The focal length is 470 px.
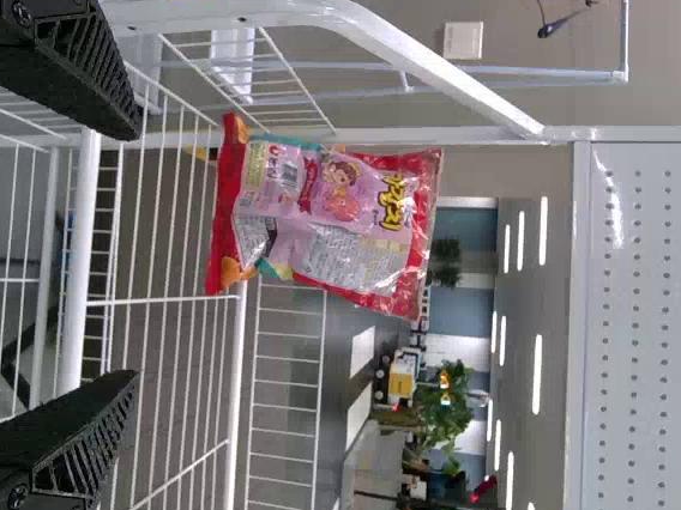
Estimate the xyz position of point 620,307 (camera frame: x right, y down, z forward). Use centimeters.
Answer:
(26.4, 4.9, 45.0)

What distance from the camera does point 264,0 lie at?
27.2 centimetres

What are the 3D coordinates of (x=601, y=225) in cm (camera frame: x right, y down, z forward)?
(25.0, -2.8, 45.8)

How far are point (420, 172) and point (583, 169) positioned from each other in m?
0.157

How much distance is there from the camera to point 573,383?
1.489ft

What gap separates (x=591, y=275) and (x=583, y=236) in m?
0.039

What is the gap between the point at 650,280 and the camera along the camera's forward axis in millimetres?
447

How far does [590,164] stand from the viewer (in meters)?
0.464

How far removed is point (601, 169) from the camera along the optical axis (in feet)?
1.514

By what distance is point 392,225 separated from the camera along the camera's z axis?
471 mm

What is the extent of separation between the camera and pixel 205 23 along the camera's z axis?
0.283 meters

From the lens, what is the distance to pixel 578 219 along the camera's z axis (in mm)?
462

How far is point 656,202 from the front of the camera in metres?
0.450

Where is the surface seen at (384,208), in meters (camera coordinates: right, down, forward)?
(0.043, -0.046, 0.470)
